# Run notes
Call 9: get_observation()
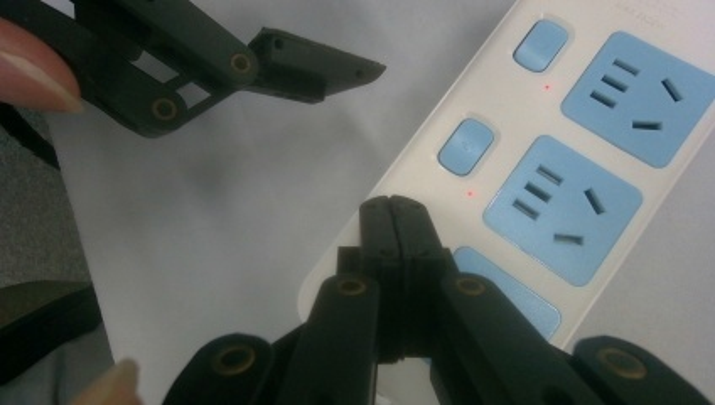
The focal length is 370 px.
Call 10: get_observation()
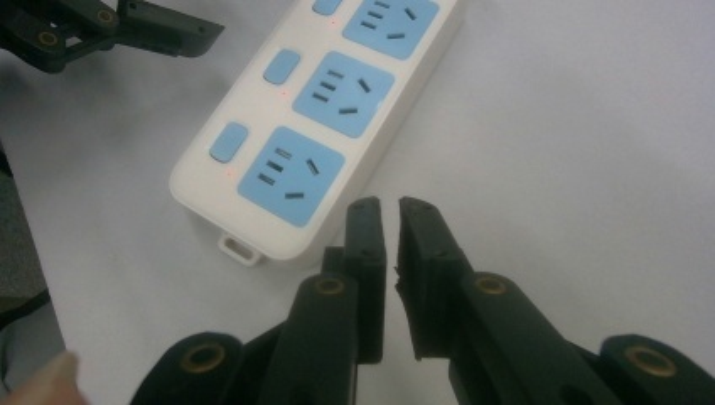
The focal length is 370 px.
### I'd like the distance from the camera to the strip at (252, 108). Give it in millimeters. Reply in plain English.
Looks like 159 millimetres.

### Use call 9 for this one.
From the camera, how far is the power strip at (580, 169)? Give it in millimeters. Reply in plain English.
Somewhere near 107 millimetres.

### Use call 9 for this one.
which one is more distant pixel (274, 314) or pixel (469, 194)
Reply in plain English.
Pixel (274, 314) is further.

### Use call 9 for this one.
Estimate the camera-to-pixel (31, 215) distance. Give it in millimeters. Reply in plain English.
The camera is 834 millimetres from pixel (31, 215).

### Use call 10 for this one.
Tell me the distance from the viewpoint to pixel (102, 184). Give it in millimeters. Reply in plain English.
Close to 190 millimetres.

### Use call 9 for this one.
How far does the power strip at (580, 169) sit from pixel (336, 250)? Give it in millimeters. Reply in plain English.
I get 76 millimetres.

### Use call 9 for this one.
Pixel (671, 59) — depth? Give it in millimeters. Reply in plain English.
110 millimetres, roughly.

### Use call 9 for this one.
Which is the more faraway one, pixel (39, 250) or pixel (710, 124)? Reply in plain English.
I think pixel (39, 250).

